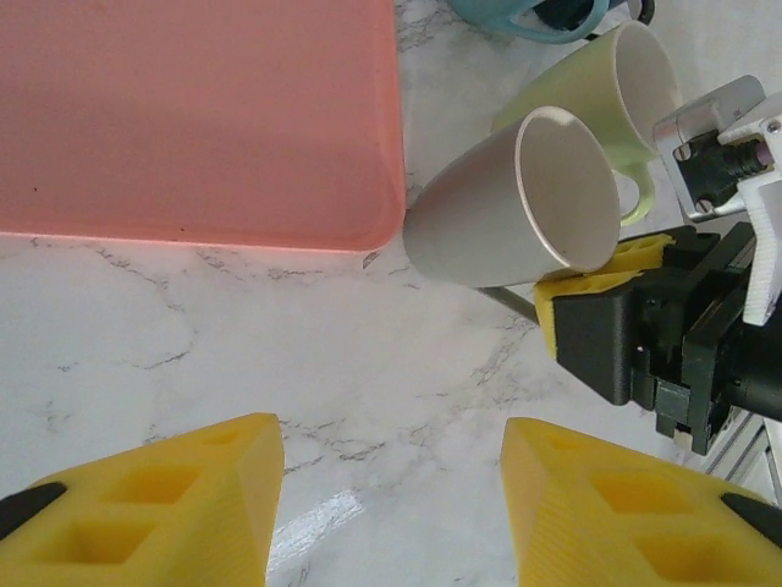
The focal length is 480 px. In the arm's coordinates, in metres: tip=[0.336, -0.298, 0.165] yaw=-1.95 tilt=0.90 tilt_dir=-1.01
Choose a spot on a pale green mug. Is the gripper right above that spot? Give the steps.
Pale green mug: pixel (635, 87)
Spot straight below the gripper: (196, 399)
Error right in the picture ≈ 0.245 m
Error up in the picture ≈ 0.204 m
Picture right, in the arm's axes = (cos(yaw), sin(yaw)) = (cos(-1.95), sin(-1.95)) = (-0.370, -0.929)
Picture up, in the arm's axes = (-sin(yaw), cos(yaw)) = (0.929, -0.370)
Move = error right * picture right + error up * picture up = 0.245 * (-0.370, -0.929) + 0.204 * (0.929, -0.370) = (0.099, -0.303) m
Target = tip + move = (0.336, -0.298) + (0.099, -0.303) = (0.435, -0.601) m
Length of the move = sqrt(0.099^2 + (-0.303)^2) = 0.319 m
Lined up (within 0.02 m)? 0.319 >= 0.02, so no
